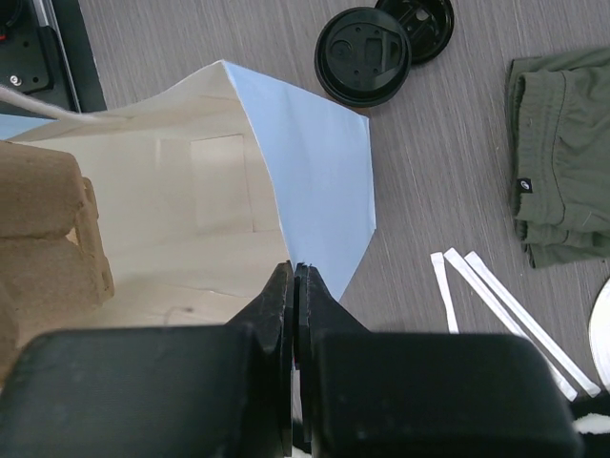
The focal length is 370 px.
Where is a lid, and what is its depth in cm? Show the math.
Pixel: (363, 50)
Opposite edges: (315, 57), (410, 57)
Size in pixels = 410 - 315 = 95 px
Physical size ~ 8.5 cm
Depth = focal length * physical size / size in pixels = 370 * 8.5 / 95 = 33.1 cm
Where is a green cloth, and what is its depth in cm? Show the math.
Pixel: (558, 104)
Opposite edges: (558, 54), (558, 262)
Size in pixels = 262 - 54 = 208 px
Physical size ~ 23.8 cm
Depth = focal length * physical size / size in pixels = 370 * 23.8 / 208 = 42.3 cm
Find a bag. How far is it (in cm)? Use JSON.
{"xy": [192, 167], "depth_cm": 30.0}
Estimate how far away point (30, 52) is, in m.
0.418
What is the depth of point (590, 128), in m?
0.410
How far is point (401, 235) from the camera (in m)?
0.445
